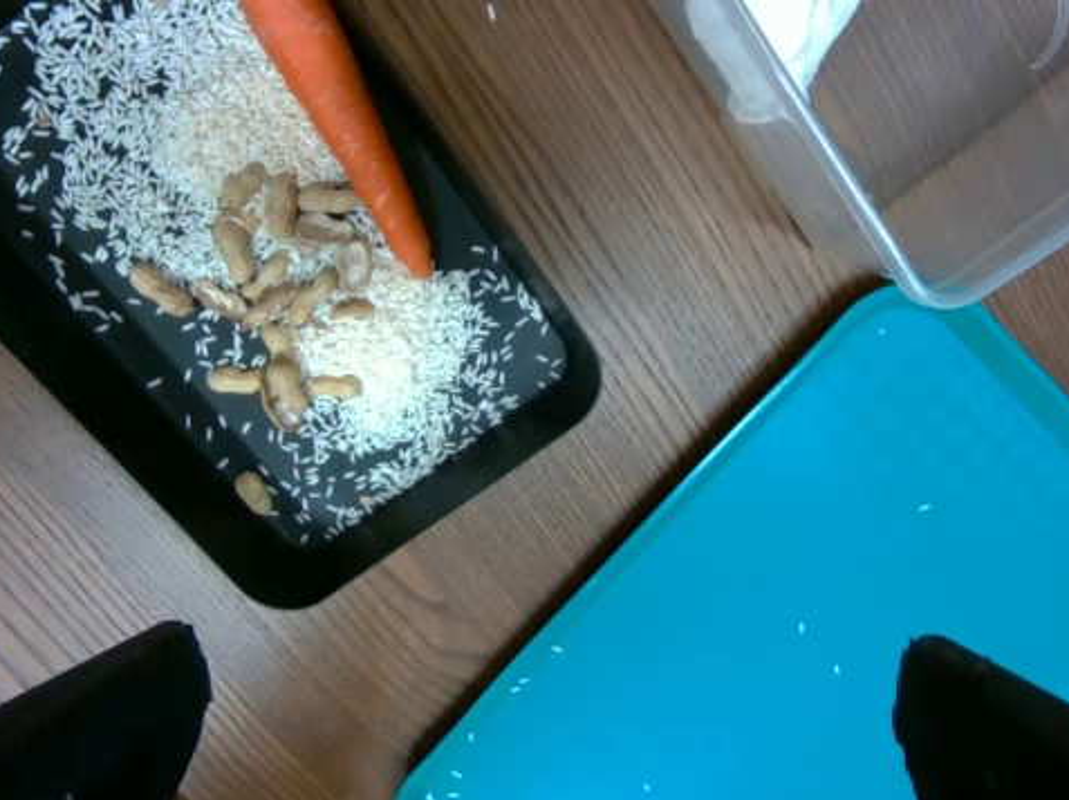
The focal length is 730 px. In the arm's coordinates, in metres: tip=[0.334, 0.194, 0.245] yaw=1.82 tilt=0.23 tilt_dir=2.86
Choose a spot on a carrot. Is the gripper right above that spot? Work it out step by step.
Carrot: at (359, 135)
Going straight down, the gripper lands at: (489, 337)
Offset right in the image ≈ -0.052 m
Offset up in the image ≈ 0.085 m
Image right, in the arm's axes = (cos(yaw), sin(yaw)) = (cos(1.82), sin(1.82)) = (-0.247, 0.969)
Image up, in the arm's axes = (-sin(yaw), cos(yaw)) = (-0.969, -0.247)
Move = offset right · image right + offset up · image up = -0.052 · (-0.247, 0.969) + 0.085 · (-0.969, -0.247) = (-0.070, -0.071) m
Goal = tip + move = (0.334, 0.194) + (-0.070, -0.071) = (0.264, 0.123) m
Length of the move = √((-0.070)² + (-0.071)²) = 0.100 m
Lined up (within 0.02 m)? 0.100 ≥ 0.02, so no
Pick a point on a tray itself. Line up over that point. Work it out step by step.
Tray itself: at (917, 503)
Going straight down, the gripper lands at: (489, 337)
Offset right in the image ≈ 0.222 m
Offset up in the image ≈ -0.089 m
Image right, in the arm's axes = (cos(yaw), sin(yaw)) = (cos(1.82), sin(1.82)) = (-0.247, 0.969)
Image up, in the arm's axes = (-sin(yaw), cos(yaw)) = (-0.969, -0.247)
Move = offset right · image right + offset up · image up = 0.222 · (-0.247, 0.969) + (-0.089) · (-0.969, -0.247) = (0.031, 0.237) m
Goal = tip + move = (0.334, 0.194) + (0.031, 0.237) = (0.365, 0.431) m
Length of the move = √(0.031² + 0.237²) = 0.239 m
Lined up to begin with (within 0.02 m)? 0.239 ≥ 0.02, so no
